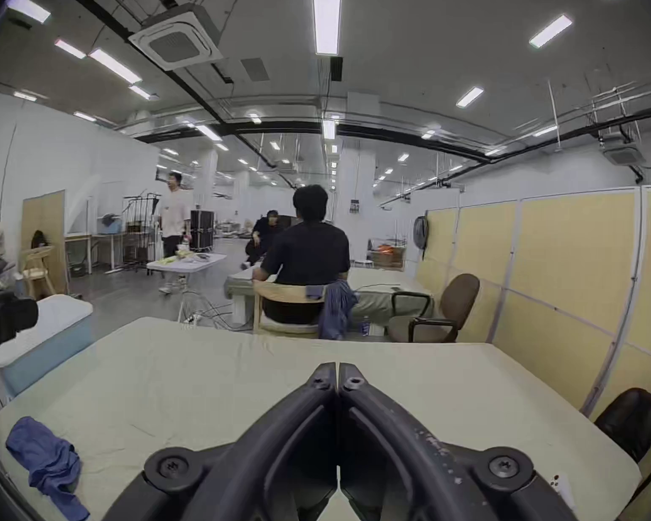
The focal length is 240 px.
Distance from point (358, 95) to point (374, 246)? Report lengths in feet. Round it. 15 ft.
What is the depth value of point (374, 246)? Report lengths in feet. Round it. 24 ft.
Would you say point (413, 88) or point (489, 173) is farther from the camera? Point (489, 173).
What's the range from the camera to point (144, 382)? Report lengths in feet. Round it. 2 ft.
